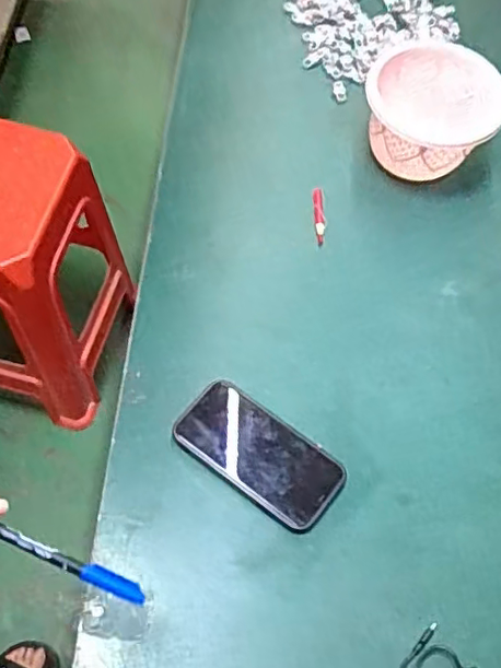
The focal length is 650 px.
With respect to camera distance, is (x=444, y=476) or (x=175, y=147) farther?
(x=175, y=147)

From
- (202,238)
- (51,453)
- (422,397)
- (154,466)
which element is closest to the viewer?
(154,466)

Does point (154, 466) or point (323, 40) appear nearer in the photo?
point (154, 466)

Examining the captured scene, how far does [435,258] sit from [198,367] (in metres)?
0.296

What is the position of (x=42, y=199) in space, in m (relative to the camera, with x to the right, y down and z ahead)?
(-0.322, -0.202, 1.025)

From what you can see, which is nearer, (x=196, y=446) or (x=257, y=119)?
(x=196, y=446)

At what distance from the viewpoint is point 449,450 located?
0.625m

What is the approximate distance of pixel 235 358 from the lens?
66.5 centimetres

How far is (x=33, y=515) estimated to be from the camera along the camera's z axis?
1184 millimetres

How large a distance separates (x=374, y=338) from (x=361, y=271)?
0.279 feet

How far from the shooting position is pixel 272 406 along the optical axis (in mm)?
638

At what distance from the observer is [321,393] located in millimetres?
659

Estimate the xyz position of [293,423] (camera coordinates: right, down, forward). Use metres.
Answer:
(0.042, 0.089, 0.632)

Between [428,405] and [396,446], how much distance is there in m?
0.058

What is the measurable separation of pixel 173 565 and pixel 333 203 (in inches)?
17.77

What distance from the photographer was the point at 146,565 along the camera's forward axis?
54.1 centimetres

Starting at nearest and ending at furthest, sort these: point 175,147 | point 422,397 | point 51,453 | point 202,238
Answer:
point 422,397, point 202,238, point 175,147, point 51,453

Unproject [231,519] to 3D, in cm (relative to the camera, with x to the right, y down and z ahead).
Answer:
(-1.7, 16.9, 56.9)

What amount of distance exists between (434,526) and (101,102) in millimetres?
1696

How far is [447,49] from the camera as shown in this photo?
760 mm

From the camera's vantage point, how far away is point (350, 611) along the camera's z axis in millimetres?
539

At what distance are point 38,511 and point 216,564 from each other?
75.7cm

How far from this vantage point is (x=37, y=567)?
3.684 feet
